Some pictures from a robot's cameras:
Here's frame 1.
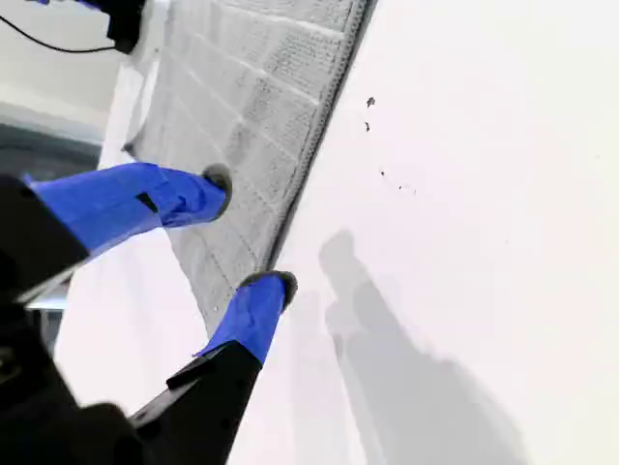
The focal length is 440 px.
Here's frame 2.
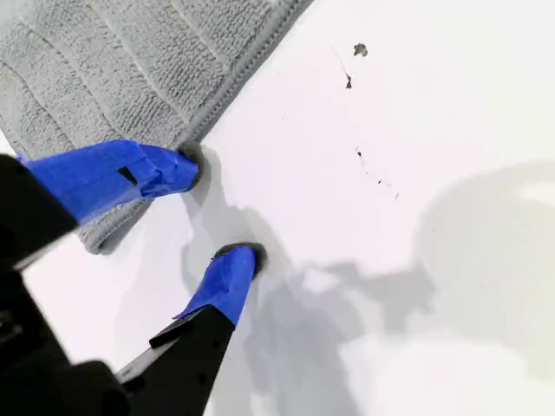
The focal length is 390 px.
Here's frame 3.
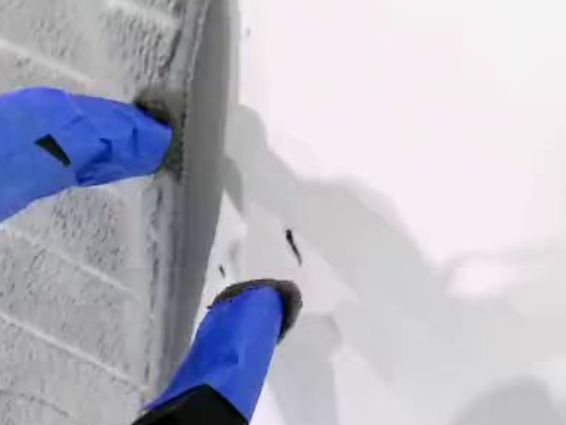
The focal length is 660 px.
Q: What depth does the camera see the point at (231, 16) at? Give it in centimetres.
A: 13.1 cm.
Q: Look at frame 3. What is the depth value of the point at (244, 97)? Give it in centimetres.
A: 13.5 cm.
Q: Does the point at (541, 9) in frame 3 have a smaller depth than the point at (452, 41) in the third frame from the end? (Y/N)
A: Y.
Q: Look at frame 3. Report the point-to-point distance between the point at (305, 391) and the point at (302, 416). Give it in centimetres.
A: 0.8 cm.
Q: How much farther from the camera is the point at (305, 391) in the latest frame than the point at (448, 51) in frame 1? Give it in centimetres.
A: 2.1 cm.
